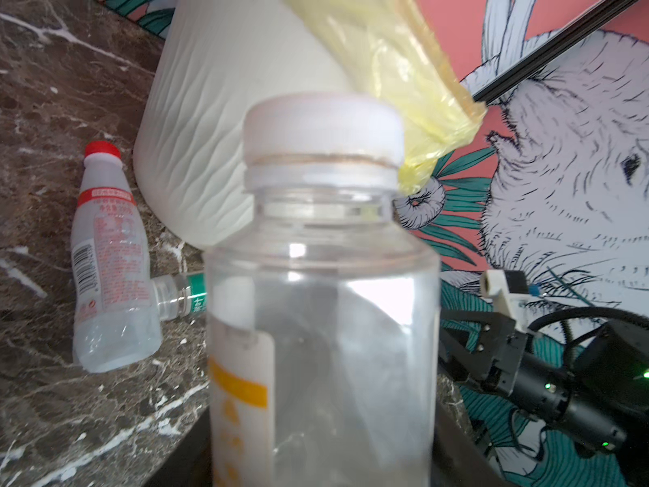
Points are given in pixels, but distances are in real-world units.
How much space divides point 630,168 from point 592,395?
0.53 metres

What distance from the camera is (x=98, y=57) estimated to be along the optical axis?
336mm

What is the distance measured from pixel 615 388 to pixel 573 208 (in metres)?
0.50

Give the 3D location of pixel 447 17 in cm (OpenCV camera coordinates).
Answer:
(25.0, -43.0, 54.4)

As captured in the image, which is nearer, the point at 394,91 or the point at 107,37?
the point at 394,91

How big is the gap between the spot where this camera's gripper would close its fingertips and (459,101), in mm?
179

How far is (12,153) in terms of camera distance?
0.799ft

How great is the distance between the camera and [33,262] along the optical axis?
228 millimetres

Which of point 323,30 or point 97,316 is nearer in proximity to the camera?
point 323,30

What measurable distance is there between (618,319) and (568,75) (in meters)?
0.64

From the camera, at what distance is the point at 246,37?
0.530 feet

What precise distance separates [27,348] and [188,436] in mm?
238

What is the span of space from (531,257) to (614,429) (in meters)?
0.46

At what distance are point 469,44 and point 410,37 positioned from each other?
63.9cm

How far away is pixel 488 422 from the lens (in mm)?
683

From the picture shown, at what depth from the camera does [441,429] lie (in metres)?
0.07

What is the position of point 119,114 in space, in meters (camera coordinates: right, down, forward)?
(-0.251, -0.148, 0.328)

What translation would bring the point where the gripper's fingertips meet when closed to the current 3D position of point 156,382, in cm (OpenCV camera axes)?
(-15.6, 7.3, 16.0)

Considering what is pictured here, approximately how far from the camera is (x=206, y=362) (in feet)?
0.96

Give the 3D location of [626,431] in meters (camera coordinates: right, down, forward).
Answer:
(0.280, 0.163, 0.260)

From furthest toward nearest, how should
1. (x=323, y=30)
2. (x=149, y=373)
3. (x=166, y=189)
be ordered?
(x=166, y=189) → (x=149, y=373) → (x=323, y=30)

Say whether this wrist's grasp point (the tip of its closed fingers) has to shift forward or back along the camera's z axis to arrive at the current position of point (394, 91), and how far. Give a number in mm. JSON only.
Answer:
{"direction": "forward", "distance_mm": 55}

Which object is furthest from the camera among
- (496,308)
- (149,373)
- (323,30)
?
(496,308)

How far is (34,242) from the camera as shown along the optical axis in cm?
23.3

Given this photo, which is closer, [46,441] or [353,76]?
[353,76]

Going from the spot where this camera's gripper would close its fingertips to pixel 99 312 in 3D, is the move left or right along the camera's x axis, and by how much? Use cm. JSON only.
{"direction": "left", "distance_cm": 16.5}

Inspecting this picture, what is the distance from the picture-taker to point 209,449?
69mm
